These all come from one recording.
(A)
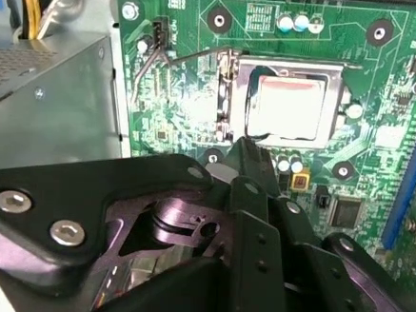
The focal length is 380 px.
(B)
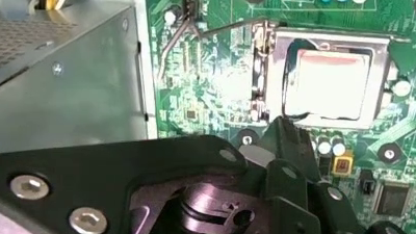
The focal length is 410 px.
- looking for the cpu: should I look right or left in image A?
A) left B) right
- B)
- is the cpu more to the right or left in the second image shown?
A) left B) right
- B)
